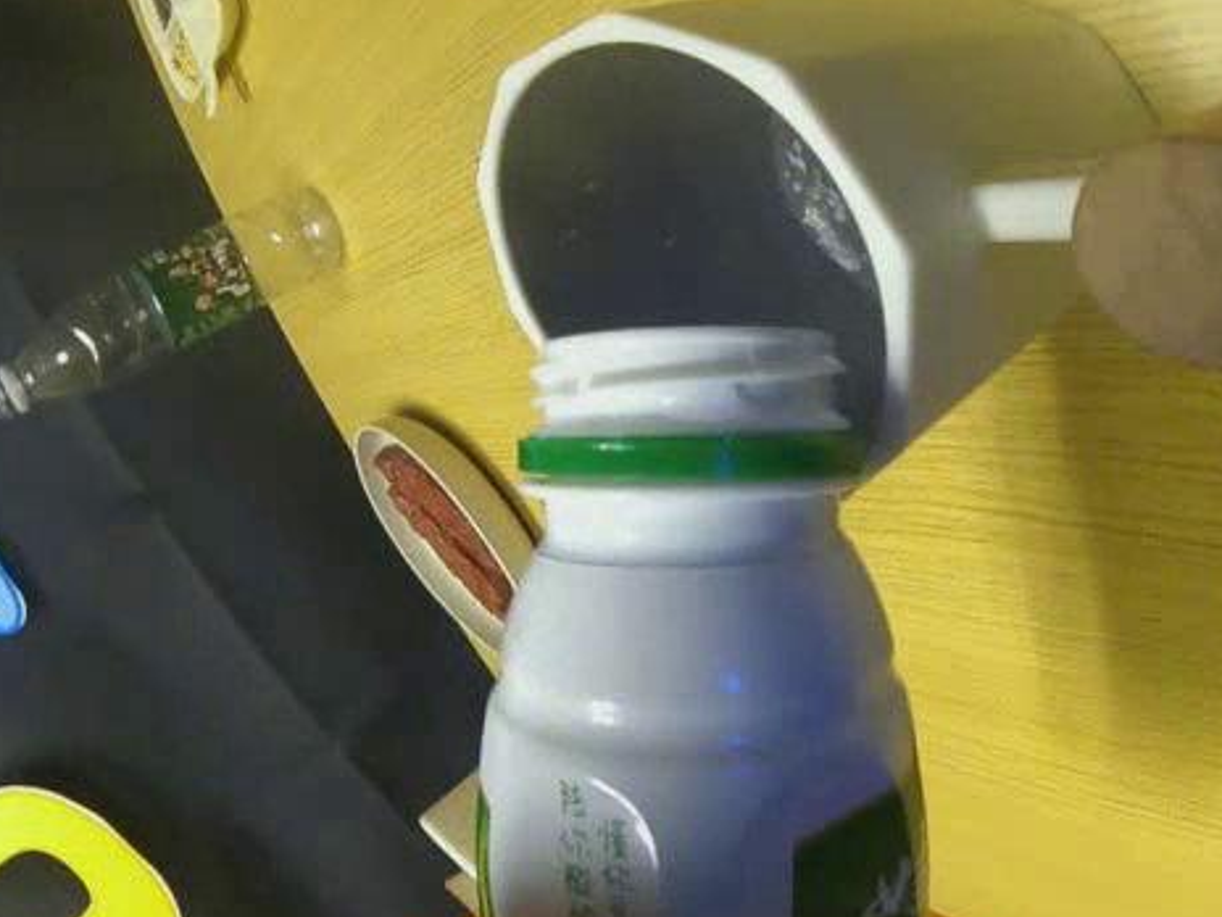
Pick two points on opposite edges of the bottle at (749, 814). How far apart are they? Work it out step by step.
Physical size ≈ 5.0 cm
Endpoints: (480, 814), (920, 814)
Size in pixels = 920 - 480 = 440 px
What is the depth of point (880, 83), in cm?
9.7
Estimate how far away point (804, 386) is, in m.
0.09
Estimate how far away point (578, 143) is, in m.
0.13
